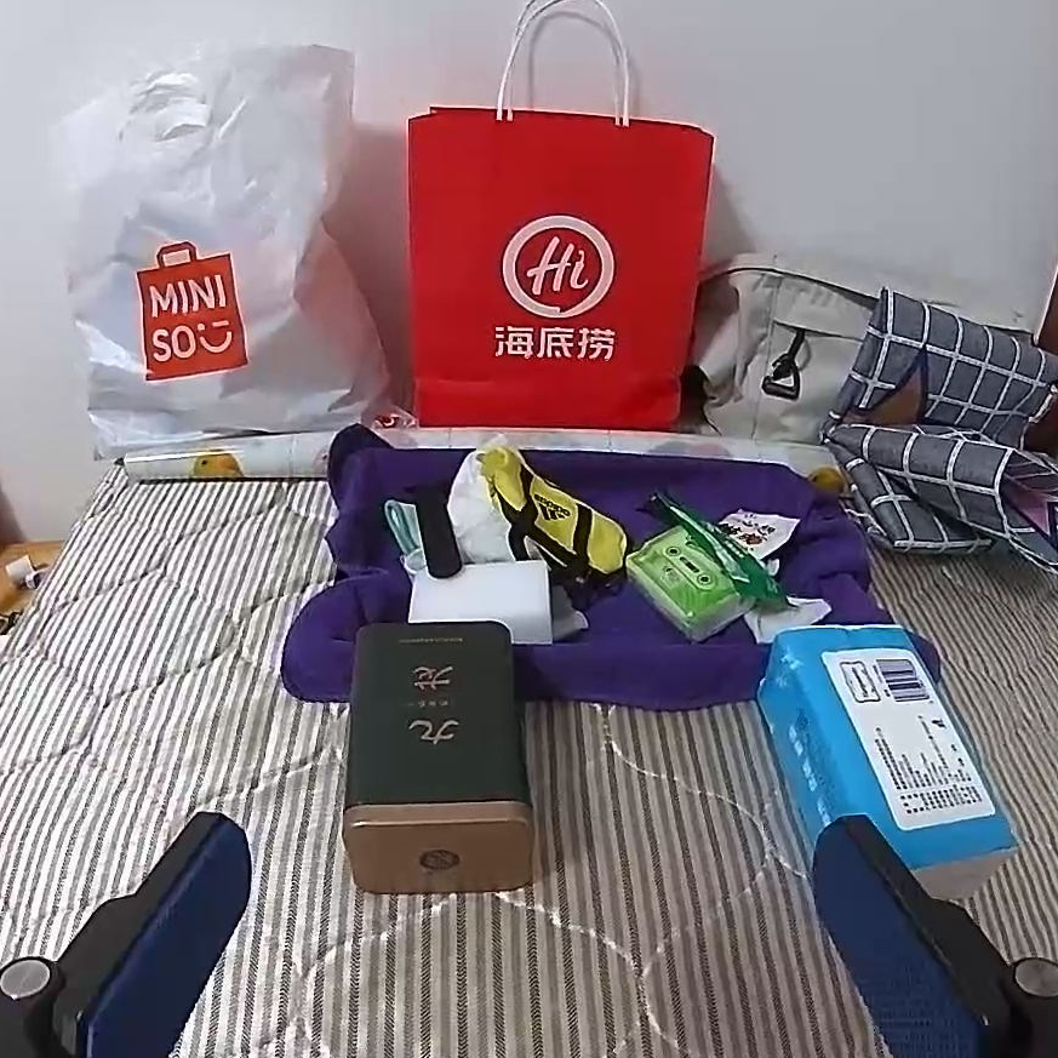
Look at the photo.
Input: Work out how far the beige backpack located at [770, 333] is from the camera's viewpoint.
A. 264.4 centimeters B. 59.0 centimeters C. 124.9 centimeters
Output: B.
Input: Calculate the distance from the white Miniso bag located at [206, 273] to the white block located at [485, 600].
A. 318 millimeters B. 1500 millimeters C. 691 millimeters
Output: A.
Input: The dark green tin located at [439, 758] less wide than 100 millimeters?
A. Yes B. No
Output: A.
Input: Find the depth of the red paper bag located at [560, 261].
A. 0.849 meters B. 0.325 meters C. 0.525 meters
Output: C.
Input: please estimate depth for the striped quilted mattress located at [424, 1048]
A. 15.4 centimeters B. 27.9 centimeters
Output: B.
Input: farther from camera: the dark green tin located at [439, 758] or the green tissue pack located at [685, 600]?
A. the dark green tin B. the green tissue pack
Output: B.
